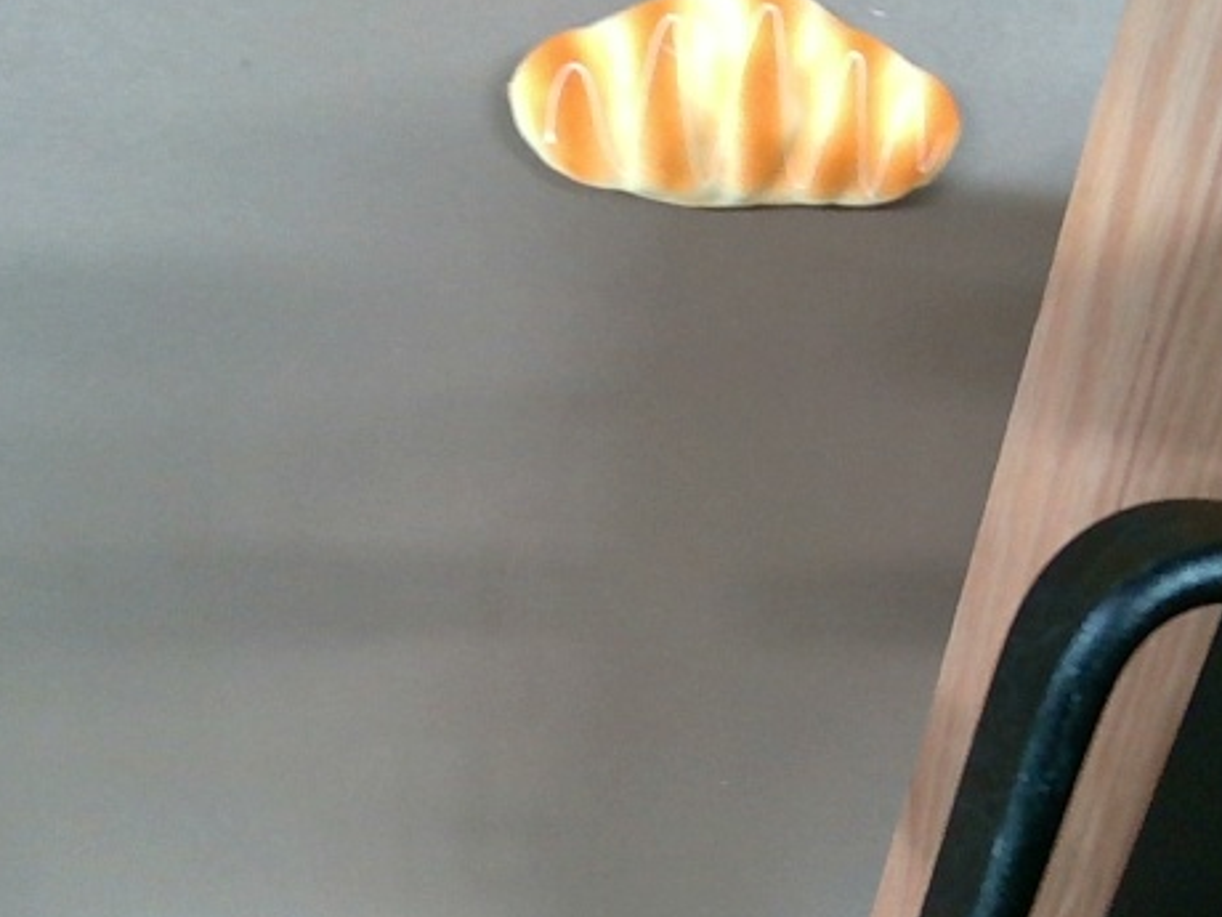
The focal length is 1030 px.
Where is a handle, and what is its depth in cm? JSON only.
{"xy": [1045, 782], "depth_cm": 10.6}
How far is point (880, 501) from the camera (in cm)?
37.9
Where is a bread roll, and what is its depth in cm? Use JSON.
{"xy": [737, 91], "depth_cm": 28.9}
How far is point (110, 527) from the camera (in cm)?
35.6
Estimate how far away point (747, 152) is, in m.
0.298
